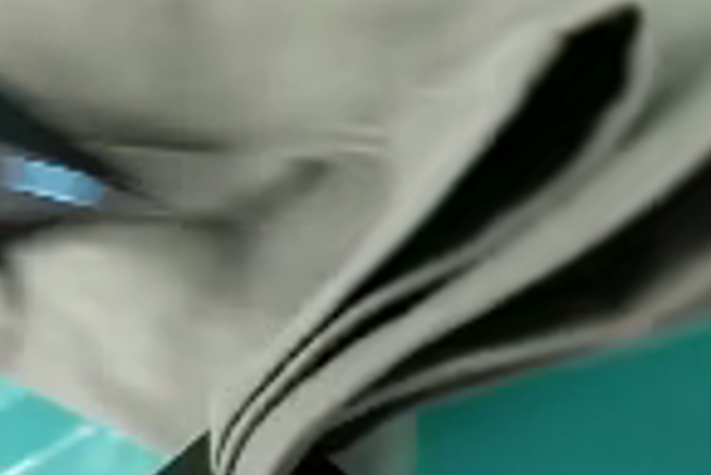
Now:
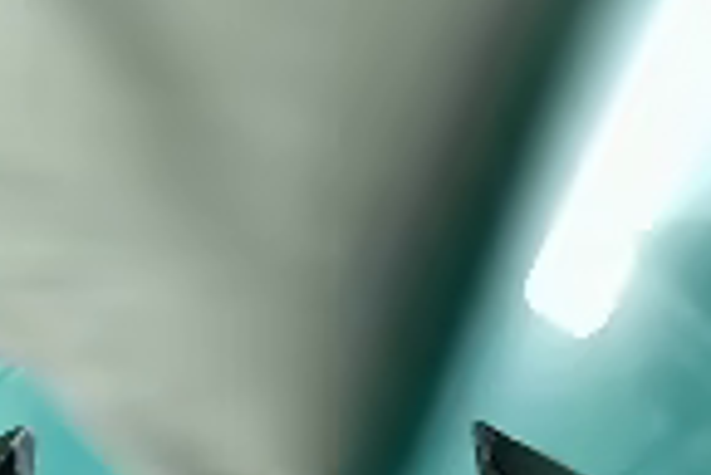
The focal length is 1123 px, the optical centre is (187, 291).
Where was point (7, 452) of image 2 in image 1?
on the gripper
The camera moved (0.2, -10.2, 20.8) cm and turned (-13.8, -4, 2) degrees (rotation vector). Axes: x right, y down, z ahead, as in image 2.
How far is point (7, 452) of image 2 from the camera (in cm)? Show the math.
In image 1: it moves with the camera, so can't triangulate
Estimated depth ≈ 15.8 cm
